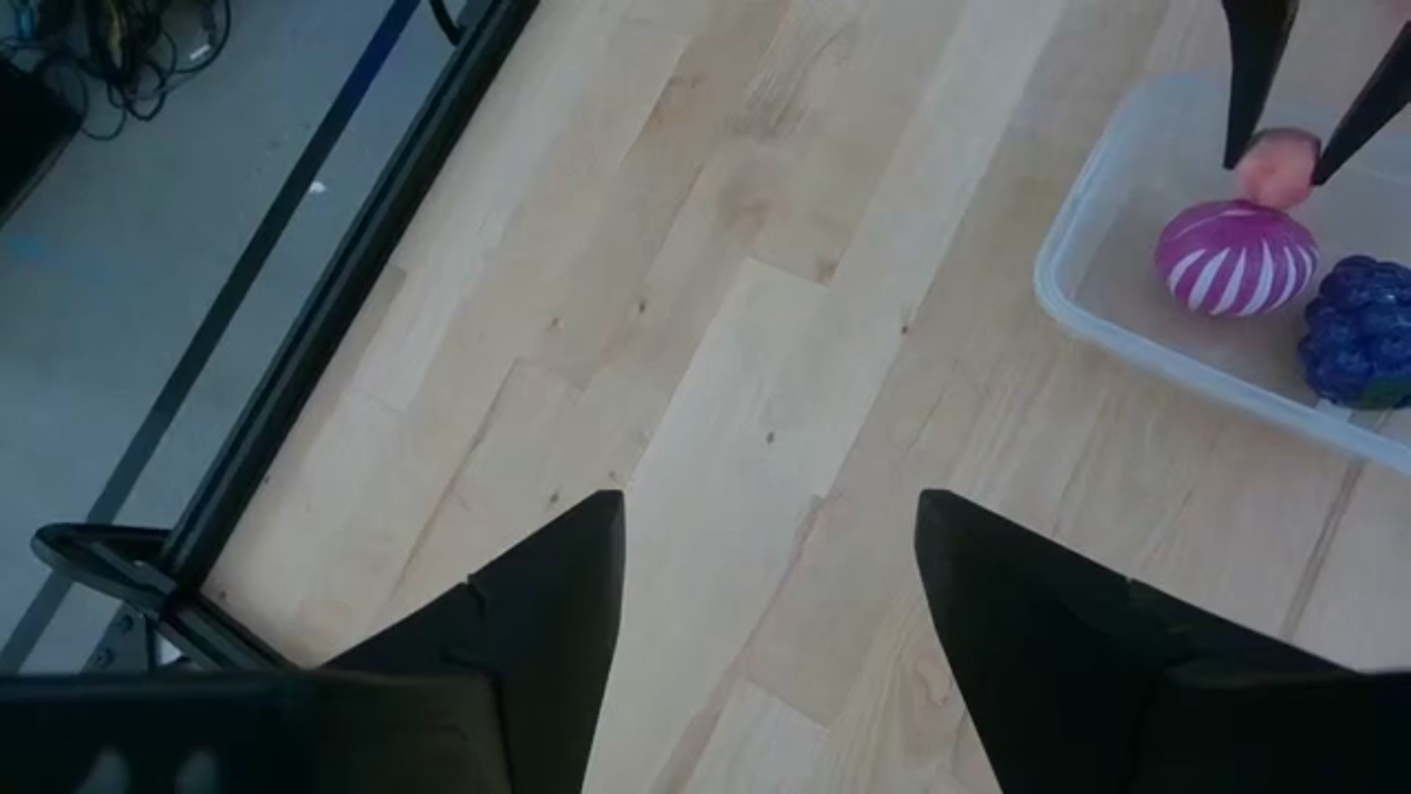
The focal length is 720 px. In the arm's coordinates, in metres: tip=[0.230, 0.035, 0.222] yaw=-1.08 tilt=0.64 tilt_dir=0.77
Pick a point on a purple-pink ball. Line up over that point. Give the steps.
Purple-pink ball: pixel (1237, 252)
Going straight down, the gripper lands at: (836, 572)
Offset right in the picture ≈ 0.163 m
Offset up in the picture ≈ 0.118 m
Picture right, in the arm's axes = (cos(yaw), sin(yaw)) = (cos(-1.08), sin(-1.08)) = (0.471, -0.882)
Picture up, in the arm's axes = (-sin(yaw), cos(yaw)) = (0.882, 0.471)
Move = offset right × picture right + offset up × picture up = 0.163 × (0.471, -0.882) + 0.118 × (0.882, 0.471) = (0.181, -0.088) m
New position = tip + move = (0.230, 0.035) + (0.181, -0.088) = (0.411, -0.053) m
Length of the move = √(0.181² + (-0.088)²) = 0.201 m
Lined up already (within 0.02 m)? 0.201 ≥ 0.02, so no
